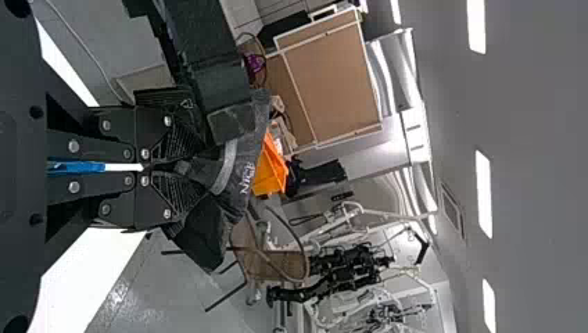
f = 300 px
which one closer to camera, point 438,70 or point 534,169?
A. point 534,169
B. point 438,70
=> A.
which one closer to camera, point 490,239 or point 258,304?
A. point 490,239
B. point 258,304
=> B.
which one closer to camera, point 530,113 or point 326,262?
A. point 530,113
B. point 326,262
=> A.
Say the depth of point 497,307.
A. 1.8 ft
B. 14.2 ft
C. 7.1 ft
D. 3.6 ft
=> B.
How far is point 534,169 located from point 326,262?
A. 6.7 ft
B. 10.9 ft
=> A.
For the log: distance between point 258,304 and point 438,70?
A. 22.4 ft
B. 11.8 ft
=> B.
